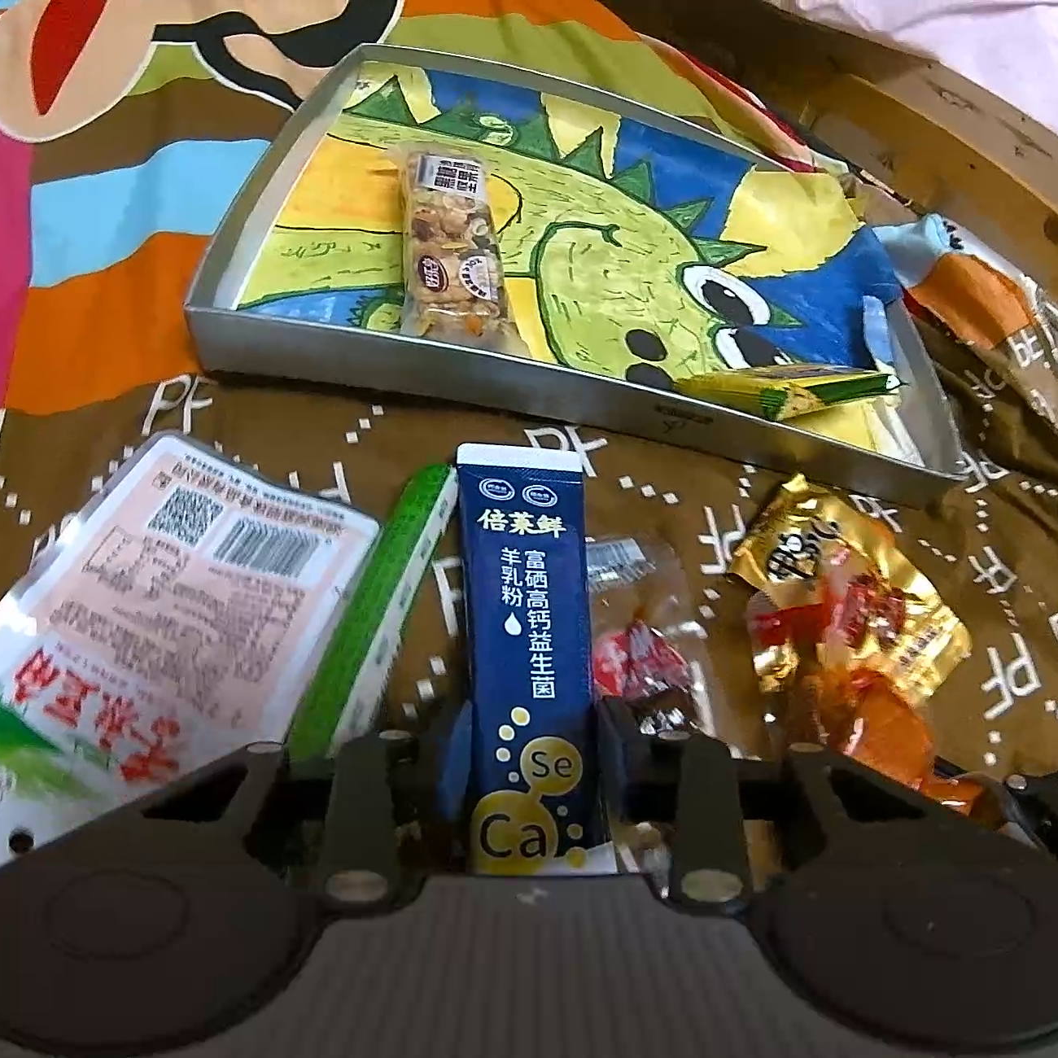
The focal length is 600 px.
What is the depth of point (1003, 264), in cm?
30.0
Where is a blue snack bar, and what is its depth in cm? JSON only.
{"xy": [519, 497], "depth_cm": 18.1}
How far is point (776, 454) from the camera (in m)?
0.236
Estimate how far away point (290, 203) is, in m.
0.232
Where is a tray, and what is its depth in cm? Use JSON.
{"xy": [247, 343], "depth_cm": 18.5}
